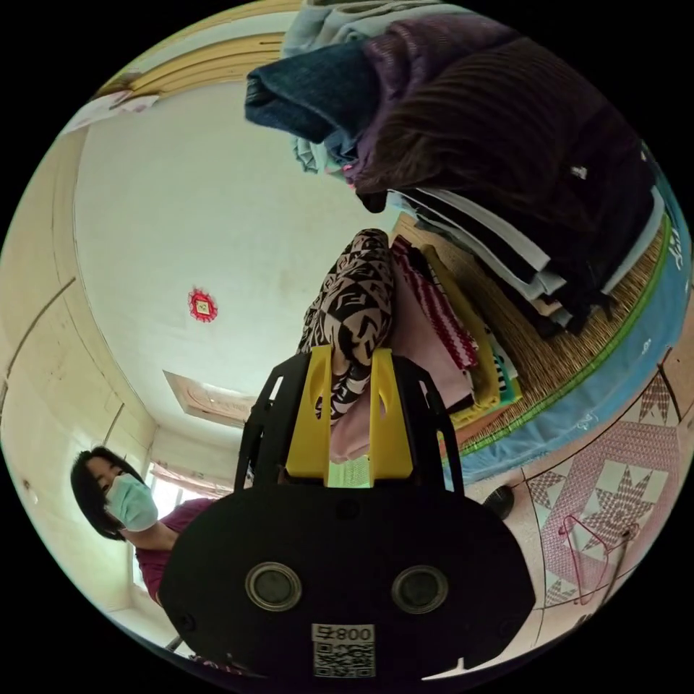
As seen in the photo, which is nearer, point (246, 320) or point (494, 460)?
point (494, 460)

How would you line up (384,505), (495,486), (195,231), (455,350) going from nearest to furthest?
(384,505) < (455,350) < (495,486) < (195,231)

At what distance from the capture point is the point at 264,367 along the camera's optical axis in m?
2.017

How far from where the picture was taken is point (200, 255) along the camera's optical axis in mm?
1134

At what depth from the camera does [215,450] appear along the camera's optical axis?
3.541 meters

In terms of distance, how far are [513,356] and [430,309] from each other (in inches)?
6.78

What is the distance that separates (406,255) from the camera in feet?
1.352

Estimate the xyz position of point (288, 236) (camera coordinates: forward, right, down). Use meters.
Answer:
(1.130, -0.392, -0.738)

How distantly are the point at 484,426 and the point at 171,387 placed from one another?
3.447m

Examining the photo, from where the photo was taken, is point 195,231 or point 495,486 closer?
point 495,486

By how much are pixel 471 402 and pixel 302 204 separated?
128.8 cm

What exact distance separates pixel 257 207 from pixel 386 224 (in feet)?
2.631

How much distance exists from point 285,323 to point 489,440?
1.610 meters

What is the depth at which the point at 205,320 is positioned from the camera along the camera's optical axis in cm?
154.1

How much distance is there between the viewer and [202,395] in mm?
2547

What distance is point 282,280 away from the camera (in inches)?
53.22

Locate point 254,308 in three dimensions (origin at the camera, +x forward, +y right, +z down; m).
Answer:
(1.500, -0.775, -0.362)

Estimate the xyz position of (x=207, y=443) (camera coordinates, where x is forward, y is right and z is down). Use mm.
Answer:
(3549, -3133, 1969)

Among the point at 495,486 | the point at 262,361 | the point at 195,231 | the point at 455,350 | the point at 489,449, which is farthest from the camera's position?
the point at 262,361

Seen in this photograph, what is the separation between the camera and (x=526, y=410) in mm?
231

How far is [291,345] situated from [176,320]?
3.879ft

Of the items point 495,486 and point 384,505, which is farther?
point 495,486

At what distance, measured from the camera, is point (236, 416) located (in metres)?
3.005
